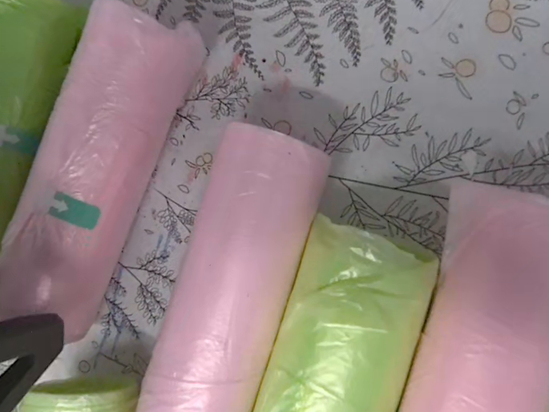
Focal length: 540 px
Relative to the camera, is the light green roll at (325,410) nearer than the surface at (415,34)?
yes
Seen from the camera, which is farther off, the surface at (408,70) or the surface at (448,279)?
the surface at (408,70)
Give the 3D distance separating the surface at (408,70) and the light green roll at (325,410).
approx. 15 cm
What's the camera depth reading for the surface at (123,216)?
approx. 25 cm
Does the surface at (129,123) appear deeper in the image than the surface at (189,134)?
no
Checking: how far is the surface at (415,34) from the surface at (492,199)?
approx. 9 cm
